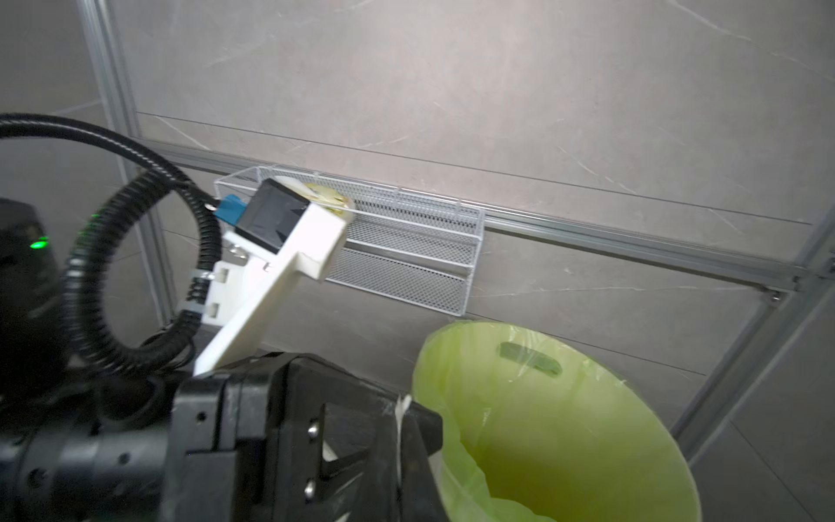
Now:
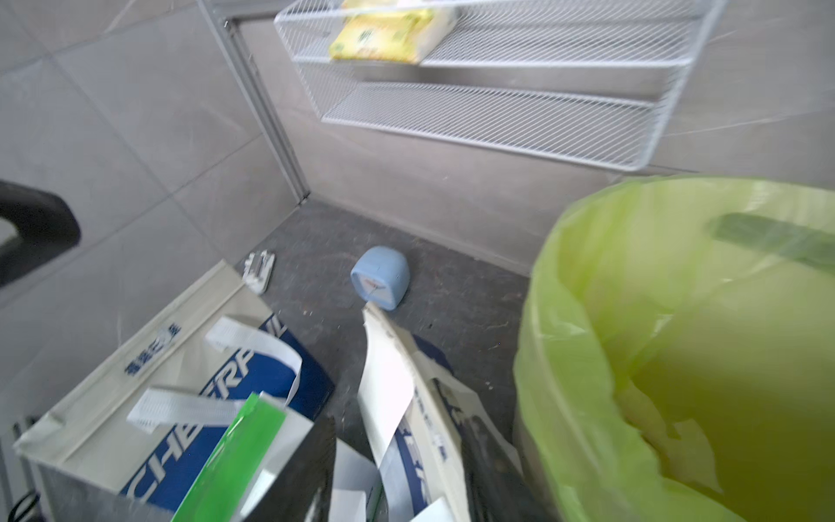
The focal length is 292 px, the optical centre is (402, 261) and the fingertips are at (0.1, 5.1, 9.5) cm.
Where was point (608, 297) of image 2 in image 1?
[456, 396]
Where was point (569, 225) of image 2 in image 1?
[430, 346]
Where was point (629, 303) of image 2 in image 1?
[468, 400]
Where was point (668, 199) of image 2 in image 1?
[476, 334]
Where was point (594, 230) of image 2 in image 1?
[442, 352]
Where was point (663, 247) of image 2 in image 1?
[479, 362]
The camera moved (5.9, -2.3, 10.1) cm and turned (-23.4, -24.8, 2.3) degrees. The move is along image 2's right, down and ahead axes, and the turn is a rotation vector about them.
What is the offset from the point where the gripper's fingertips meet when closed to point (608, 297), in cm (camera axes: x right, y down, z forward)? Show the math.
Match in image 1: (456, 396)
Lens distortion: small, but non-square pixels can throw off triangulation
Depth by eye: about 26.2 cm
Right of the camera: about 18.5 cm
Down from the camera: about 3.0 cm
From the fingertips = (right, down, depth) - fingertips = (18.5, 3.0, 26.2) - (0.1, 5.1, 9.5) = (18.4, -2.1, 16.7) cm
Is that point where the fingertips would close? no
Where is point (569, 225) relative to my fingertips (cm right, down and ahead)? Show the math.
Match in image 1: (430, 346)
Lens distortion: small
Corrected for the turn = (430, 346) rotated by (23.4, 24.8, -2.3) degrees = (572, 222)
Shift in x = 572 - 569 = 3 px, too small to triangulate
Depth by eye: about 20.9 cm
Right of the camera = (x - centre x) * depth / focal length = (569 - 402) * 20.9 / 292 = 12.0 cm
Down from the camera = (y - centre y) * depth / focal length = (225 - 261) * 20.9 / 292 = -2.6 cm
From the fingertips = (right, down, depth) - fingertips = (12.0, -2.6, 20.9) - (0.1, 5.1, 9.5) = (11.9, -7.7, 11.4) cm
Is that point where the fingertips would close? no
